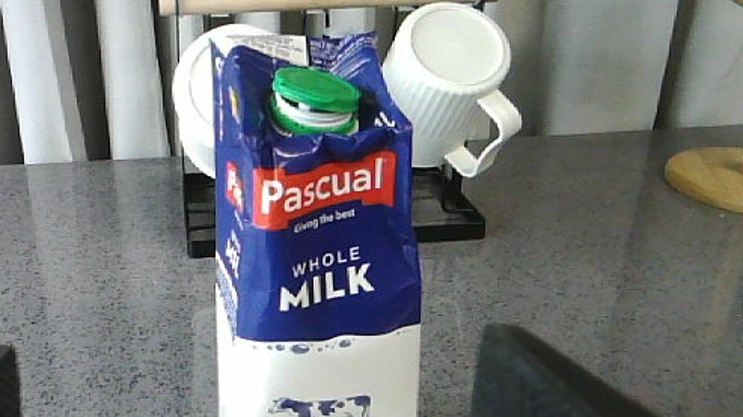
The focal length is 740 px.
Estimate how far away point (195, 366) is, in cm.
42.2
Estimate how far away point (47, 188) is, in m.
0.655
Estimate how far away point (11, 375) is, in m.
0.110
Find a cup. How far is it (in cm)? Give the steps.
Location: (448, 60)
Edge pixels: (437, 3), (465, 177)
Apparent span = sqrt((465 - 437)**2 + (177 - 3)**2) = 176 px
Real span ~ 12.5 cm
Depth = focal length * real span / apparent span = 740 * 12.5 / 176 = 52.6 cm
